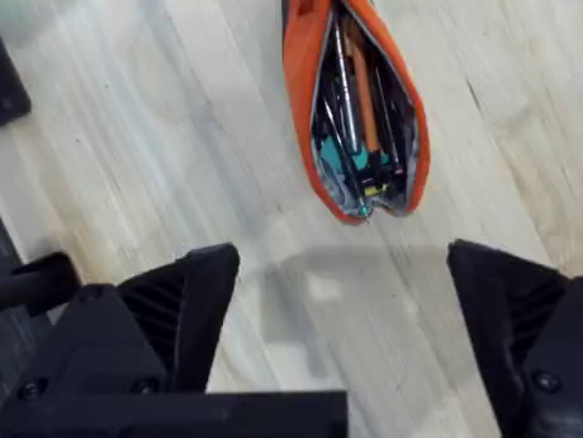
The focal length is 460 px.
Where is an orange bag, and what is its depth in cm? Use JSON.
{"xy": [366, 173], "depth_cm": 41.2}
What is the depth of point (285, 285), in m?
0.435
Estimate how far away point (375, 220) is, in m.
0.436
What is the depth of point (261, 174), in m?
0.434
